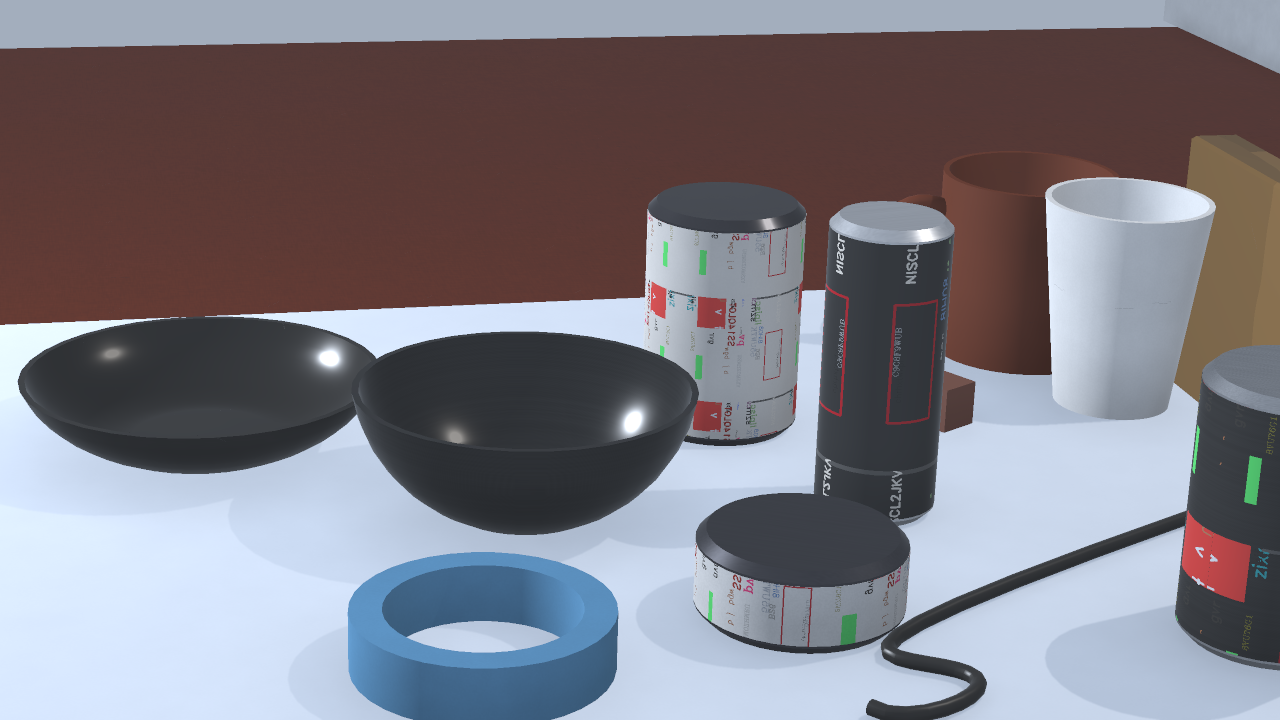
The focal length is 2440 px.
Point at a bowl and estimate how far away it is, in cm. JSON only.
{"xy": [196, 391], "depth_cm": 117.2}
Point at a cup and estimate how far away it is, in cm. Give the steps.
Location: (1121, 290)
Endpoints: (1131, 178), (1131, 419)
Apparent size = 419 - 178 = 241 px
True size ~ 12.4 cm
Distance from the camera = focal length * true size / apparent size = 2440 * 12.4 / 241 = 125.5 cm
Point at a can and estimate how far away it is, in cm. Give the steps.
Location: (884, 356)
Endpoints: (821, 358), (943, 366)
Apparent size = sqrt((943 - 821)**2 + (366 - 358)**2) = 122 px
True size ~ 5.2 cm
Distance from the camera = focal length * true size / apparent size = 2440 * 5.2 / 122 = 104.0 cm
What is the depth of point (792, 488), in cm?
109.7
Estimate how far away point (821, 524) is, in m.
0.971
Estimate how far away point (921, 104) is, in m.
5.192
